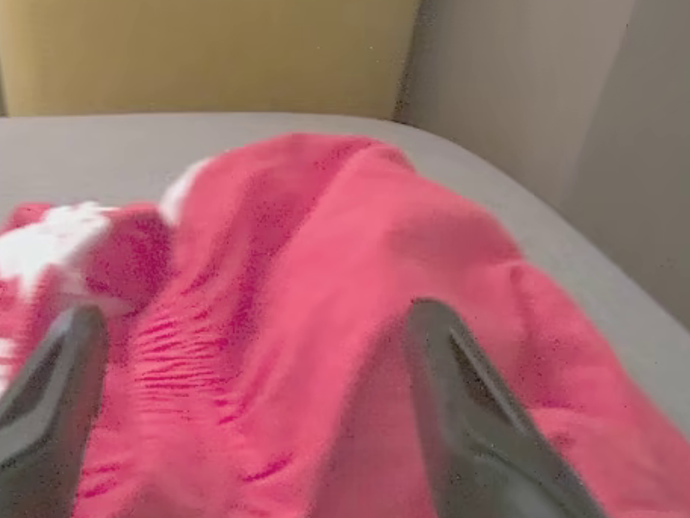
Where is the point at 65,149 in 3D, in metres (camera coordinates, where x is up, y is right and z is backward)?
(0.055, -0.140, -0.360)

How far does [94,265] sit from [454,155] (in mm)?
323

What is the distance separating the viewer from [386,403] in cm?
14.3

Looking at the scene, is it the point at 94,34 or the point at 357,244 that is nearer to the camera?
the point at 357,244

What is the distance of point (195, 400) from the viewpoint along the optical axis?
5.98 inches

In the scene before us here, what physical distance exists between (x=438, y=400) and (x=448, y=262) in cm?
9.7

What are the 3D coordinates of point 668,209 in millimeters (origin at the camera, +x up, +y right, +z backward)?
(34, 220, -545)

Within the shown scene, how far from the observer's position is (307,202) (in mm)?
199

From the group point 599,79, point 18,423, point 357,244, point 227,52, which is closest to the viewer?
point 18,423

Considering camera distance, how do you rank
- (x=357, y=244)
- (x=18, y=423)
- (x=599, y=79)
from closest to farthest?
(x=18, y=423) → (x=357, y=244) → (x=599, y=79)

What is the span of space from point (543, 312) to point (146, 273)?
0.344 ft

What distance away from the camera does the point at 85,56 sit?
493 mm

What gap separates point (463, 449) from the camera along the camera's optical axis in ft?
0.28

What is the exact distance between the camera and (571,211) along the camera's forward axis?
1.659 feet

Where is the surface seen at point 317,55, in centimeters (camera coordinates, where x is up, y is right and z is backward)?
(15.1, -2.2, -55.6)

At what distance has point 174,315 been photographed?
6.71 inches

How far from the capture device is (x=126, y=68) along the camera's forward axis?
1.651 ft

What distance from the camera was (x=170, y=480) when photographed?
11.6 centimetres

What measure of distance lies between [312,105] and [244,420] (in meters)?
0.46

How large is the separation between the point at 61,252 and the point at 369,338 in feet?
0.27

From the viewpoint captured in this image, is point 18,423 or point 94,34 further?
point 94,34

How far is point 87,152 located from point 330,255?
0.23m
